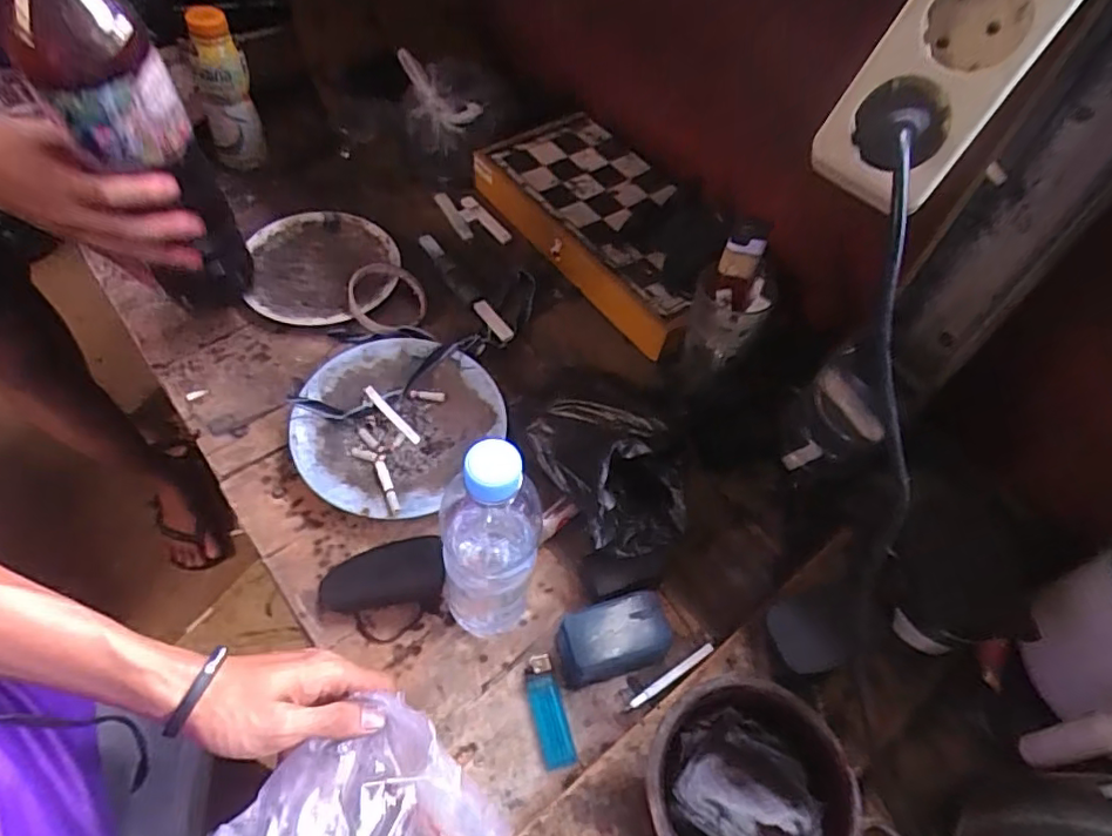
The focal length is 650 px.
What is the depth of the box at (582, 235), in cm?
77.8
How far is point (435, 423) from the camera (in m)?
0.605
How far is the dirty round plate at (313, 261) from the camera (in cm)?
72.3
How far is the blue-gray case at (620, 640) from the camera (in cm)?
51.8
